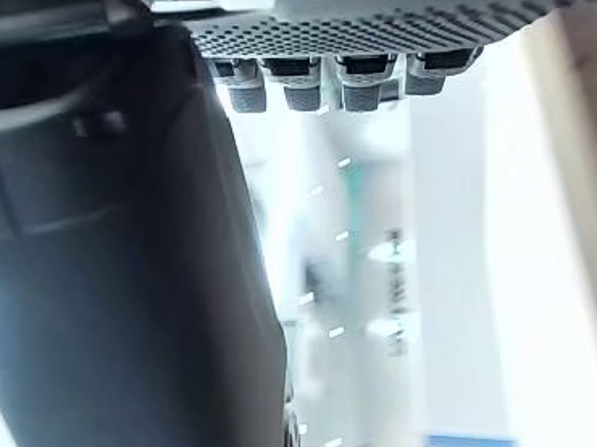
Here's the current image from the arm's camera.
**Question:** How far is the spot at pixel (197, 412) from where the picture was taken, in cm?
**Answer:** 6.1

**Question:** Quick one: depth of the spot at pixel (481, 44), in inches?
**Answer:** 3.2

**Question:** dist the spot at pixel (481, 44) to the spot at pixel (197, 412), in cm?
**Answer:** 7.1

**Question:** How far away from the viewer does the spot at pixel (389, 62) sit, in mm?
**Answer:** 103

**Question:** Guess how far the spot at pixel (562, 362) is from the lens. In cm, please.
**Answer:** 19.4

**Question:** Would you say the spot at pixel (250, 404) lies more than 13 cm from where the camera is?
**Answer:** No

